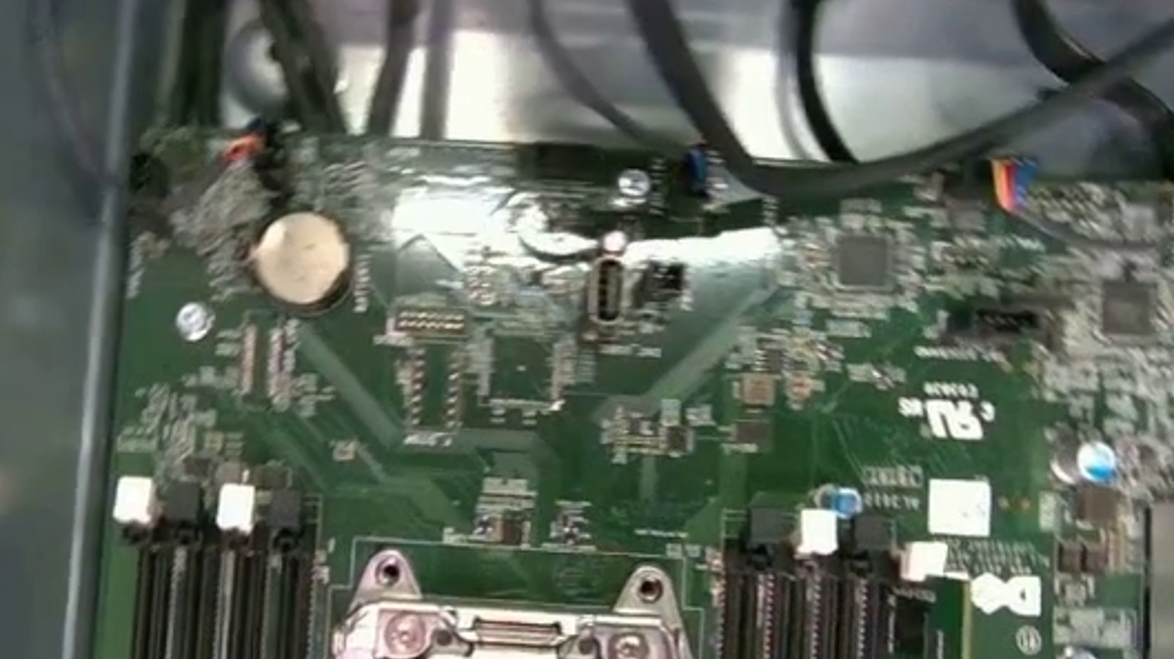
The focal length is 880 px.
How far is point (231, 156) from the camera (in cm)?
17.5
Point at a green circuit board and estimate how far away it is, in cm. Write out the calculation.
Position in the image: (573, 376)
Edges: (106, 550), (1149, 572)
Size in pixels = √((1149 − 106)² + (572 − 550)²) = 1043 px
Real size ≈ 22.5 cm
Distance from the camera = focal length × real size ÷ size in pixels = 880 × 22.5 ÷ 1043 = 19.0 cm
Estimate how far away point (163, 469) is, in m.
0.191
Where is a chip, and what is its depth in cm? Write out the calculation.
Position in the image: (864, 256)
Edges: (835, 261), (891, 261)
Size in pixels = 891 − 835 = 56 px
Real size ≈ 1.2 cm
Distance from the camera = focal length × real size ÷ size in pixels = 880 × 1.2 ÷ 56 = 18.9 cm
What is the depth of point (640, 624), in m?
0.183
